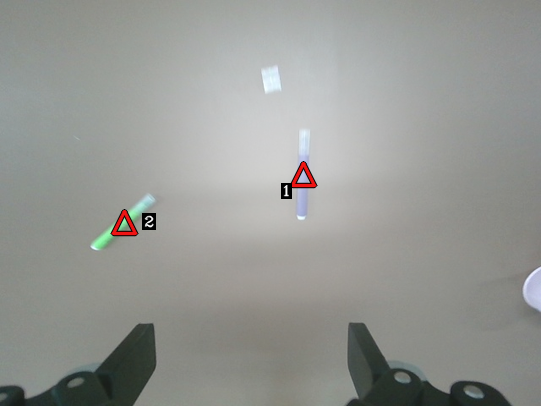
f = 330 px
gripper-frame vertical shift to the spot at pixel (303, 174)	Up: 8.1 cm.
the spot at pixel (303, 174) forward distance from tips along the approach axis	32.6 cm.
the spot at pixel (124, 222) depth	51.0 cm.
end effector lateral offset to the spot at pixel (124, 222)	Left: 22.4 cm.
